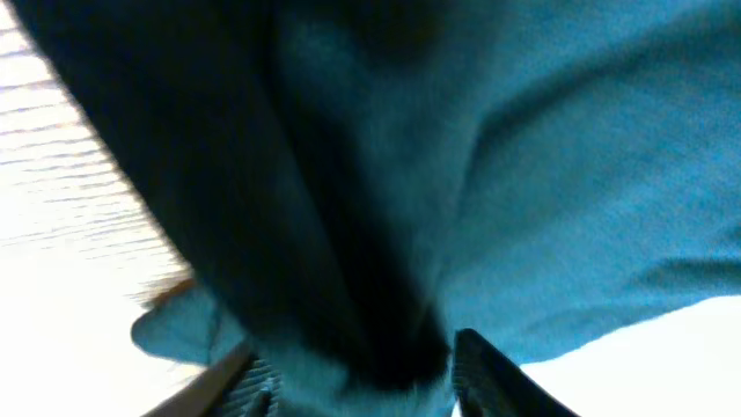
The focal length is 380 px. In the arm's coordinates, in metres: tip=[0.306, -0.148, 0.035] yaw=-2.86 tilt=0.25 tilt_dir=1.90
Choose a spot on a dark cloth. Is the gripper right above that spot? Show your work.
Dark cloth: pixel (423, 168)
Going straight down, the gripper lands at: (368, 241)
Gap right in the image ≈ 0.015 m
Gap up in the image ≈ 0.030 m
Image right, in the arm's axes = (cos(yaw), sin(yaw)) = (cos(-2.86), sin(-2.86)) = (-0.961, -0.278)
Image up, in the arm's axes = (-sin(yaw), cos(yaw)) = (0.278, -0.961)
Move = gap right · image right + gap up · image up = 0.015 · (-0.961, -0.278) + 0.030 · (0.278, -0.961) = (-0.006, -0.033) m
Goal = tip + move = (0.306, -0.148) + (-0.006, -0.033) = (0.300, -0.181) m
Distance to move = √((-0.006)² + (-0.033)²) = 0.034 m
Lined up (within 0.02 m)? 0.034 ≥ 0.02, so no
